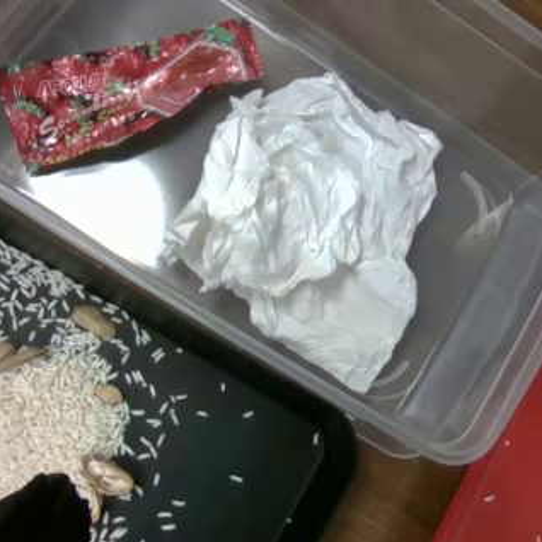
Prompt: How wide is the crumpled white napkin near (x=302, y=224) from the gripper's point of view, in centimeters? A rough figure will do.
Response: It measures about 12 centimeters.

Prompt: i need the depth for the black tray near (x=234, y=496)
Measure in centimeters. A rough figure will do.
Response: Looks like 28 centimeters.

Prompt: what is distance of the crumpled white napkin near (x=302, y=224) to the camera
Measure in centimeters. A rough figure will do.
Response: The camera is 28 centimeters from the crumpled white napkin near (x=302, y=224).

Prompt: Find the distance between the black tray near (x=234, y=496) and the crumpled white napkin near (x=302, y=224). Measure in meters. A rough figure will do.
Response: I'd say 0.14 meters.

